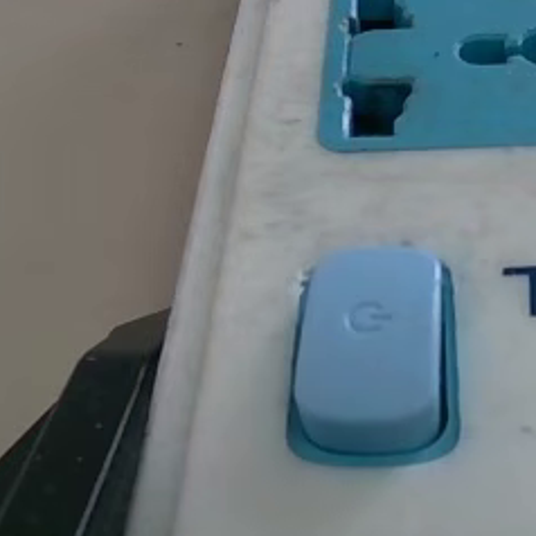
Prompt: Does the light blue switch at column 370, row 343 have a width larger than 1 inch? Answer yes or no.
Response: No.

